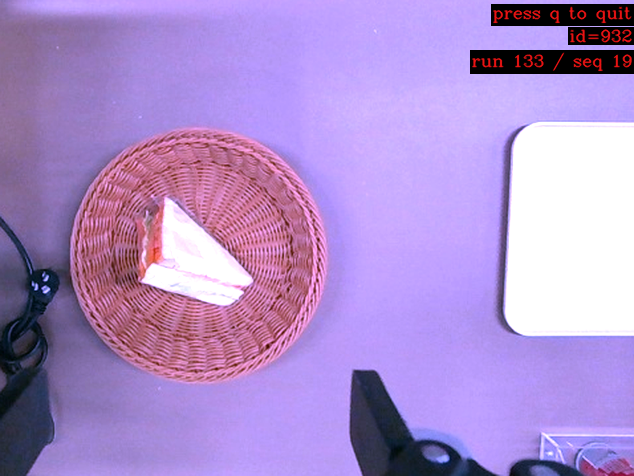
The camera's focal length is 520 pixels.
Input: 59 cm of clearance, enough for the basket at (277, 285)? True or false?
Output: true
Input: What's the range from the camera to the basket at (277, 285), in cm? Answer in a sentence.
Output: It's about 62.6 cm away.
